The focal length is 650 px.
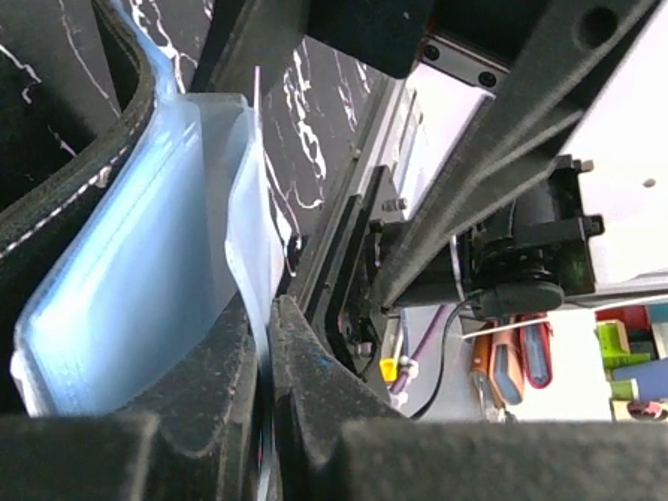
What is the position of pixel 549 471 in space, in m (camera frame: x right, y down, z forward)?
(0.011, 0.011, 0.033)

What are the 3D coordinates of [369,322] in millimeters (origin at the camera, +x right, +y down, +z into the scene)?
(22, 46, 422)

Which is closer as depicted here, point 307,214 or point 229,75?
point 229,75

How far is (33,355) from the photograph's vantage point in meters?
0.089

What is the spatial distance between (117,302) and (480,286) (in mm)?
343

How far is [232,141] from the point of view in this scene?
0.428 feet

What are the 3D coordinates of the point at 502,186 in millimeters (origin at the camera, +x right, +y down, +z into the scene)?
(47, -18, 186)

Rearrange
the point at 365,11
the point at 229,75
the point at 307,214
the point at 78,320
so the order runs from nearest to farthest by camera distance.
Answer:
the point at 78,320, the point at 229,75, the point at 365,11, the point at 307,214

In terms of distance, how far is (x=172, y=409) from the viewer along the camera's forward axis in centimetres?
7.9

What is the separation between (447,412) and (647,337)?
2.904 meters

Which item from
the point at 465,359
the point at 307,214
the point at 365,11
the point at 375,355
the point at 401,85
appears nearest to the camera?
the point at 365,11

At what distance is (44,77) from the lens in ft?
0.615

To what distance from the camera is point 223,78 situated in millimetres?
163

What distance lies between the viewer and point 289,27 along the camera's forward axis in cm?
19.3

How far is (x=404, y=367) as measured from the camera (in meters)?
0.521

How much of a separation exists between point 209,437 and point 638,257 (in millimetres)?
380

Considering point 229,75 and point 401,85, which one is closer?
point 229,75

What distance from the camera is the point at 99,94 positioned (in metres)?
0.211

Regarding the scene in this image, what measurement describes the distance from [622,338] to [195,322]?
11.270ft

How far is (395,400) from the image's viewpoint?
1.614 feet

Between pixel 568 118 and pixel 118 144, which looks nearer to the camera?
pixel 118 144

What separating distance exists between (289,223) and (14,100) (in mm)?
190

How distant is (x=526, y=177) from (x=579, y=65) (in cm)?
5.1
